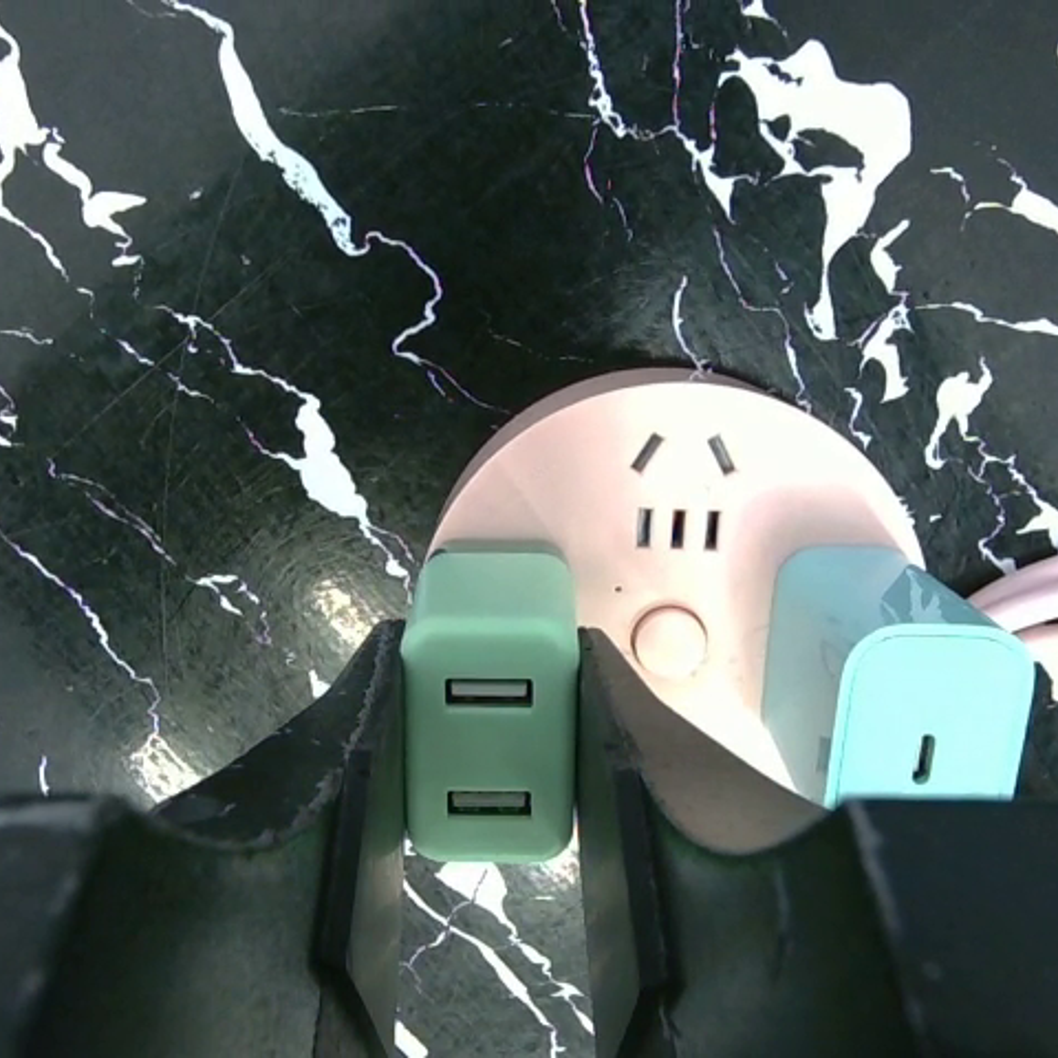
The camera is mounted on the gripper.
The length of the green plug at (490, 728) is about 0.052 metres.
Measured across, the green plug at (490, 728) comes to 0.021 metres.
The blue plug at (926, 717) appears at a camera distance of 0.124 metres.
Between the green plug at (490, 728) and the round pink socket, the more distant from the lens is the round pink socket.
